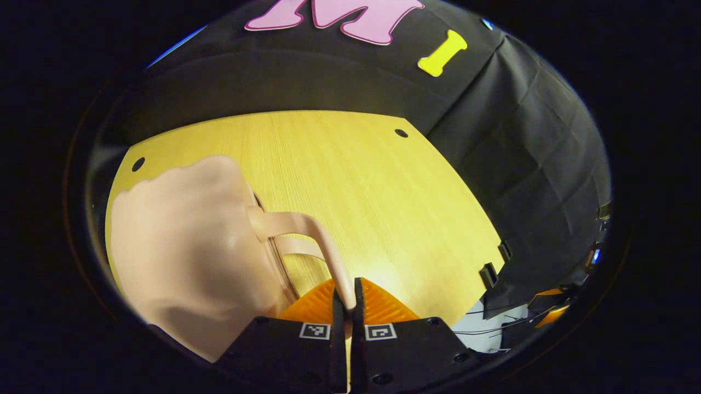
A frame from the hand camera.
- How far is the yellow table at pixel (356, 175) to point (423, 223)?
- A string stretched from the yellow table at pixel (356, 175) to point (423, 223) would measure 0.178 metres.
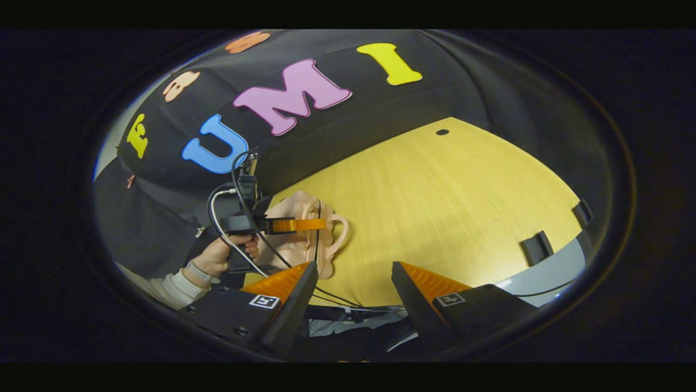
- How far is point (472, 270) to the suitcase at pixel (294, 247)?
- A string stretched from point (472, 270) to the suitcase at pixel (294, 247) would measure 0.401 metres.
